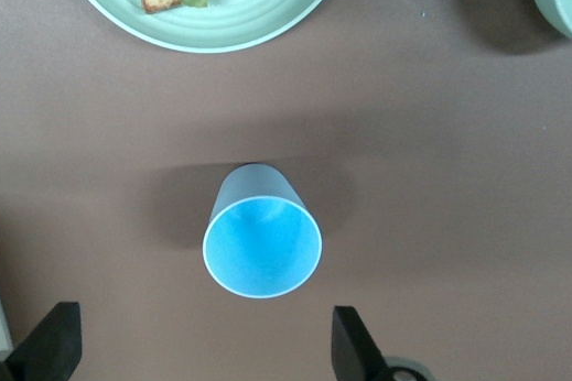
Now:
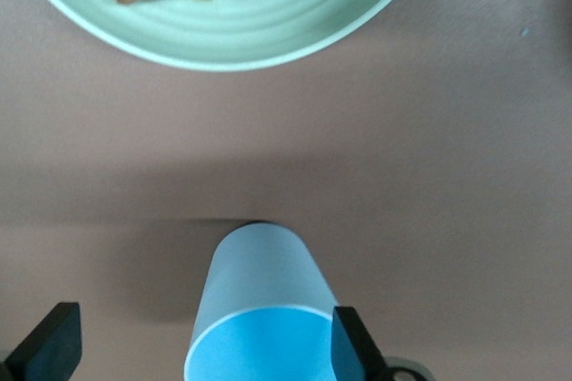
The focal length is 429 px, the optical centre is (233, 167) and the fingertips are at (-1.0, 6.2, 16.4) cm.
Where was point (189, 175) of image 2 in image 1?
[199, 131]
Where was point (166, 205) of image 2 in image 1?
[184, 154]
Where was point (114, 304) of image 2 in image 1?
[150, 235]
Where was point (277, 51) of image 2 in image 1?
[252, 37]
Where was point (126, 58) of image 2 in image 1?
[151, 50]
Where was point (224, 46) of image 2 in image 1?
[217, 37]
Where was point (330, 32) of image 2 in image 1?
[286, 22]
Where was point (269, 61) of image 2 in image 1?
[247, 44]
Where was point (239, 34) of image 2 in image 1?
[227, 28]
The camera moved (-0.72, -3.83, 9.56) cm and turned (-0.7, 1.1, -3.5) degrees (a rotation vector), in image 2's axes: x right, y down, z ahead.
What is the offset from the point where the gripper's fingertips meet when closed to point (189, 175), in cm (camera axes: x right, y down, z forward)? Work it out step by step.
Same point in image 1: (199, 131)
Lens distortion: small
Without the rotation = (199, 131) rotated by (0.7, -1.1, 3.5) degrees = (193, 123)
Parallax in y = 123 - 175 = -52 px
Pixels from centre = 123 - 167 = -44 px
Depth = (focal length * move down - pixels from centre * move ahead) / parallax = (429 * (-3.83) - (-44) * 9.56) / (-52) = (-1643.07 - (-420.64)) / (-52) = -1222.43 / (-52) = 23.5 cm
Right of the camera = (x - centre x) * depth / focal length = (189 - 233) * 23.5 / 429 = -2.4 cm
Down from the camera = (y - centre y) * depth / focal length = (175 - 167) * 23.5 / 429 = 0.4 cm
Offset = (right, down, depth) - fingertips = (-2.4, 0.4, 23.5) - (-1.0, 6.2, 16.4) = (-1.4, -5.8, 7.1) cm
If I closed now, would that point be between the fingertips? no
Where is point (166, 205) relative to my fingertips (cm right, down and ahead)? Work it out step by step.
Same point in image 1: (184, 154)
Lens distortion: small
Without the rotation = (184, 154) rotated by (0.7, -1.1, 3.5) degrees = (177, 145)
Parallax in y = 145 - 205 = -60 px
Pixels from centre = 145 - 167 = -22 px
Depth = (focal length * move down - pixels from centre * move ahead) / parallax = (429 * (-3.83) - (-22) * 9.56) / (-60) = (-1643.07 - (-210.32)) / (-60) = -1432.75 / (-60) = 23.9 cm
Right of the camera = (x - centre x) * depth / focal length = (166 - 233) * 23.9 / 429 = -3.7 cm
Down from the camera = (y - centre y) * depth / focal length = (205 - 167) * 23.9 / 429 = 2.1 cm
Offset = (right, down, depth) - fingertips = (-3.7, 2.1, 23.9) - (-1.0, 6.2, 16.4) = (-2.7, -4.1, 7.5) cm
If I closed now, would that point be between the fingertips? no
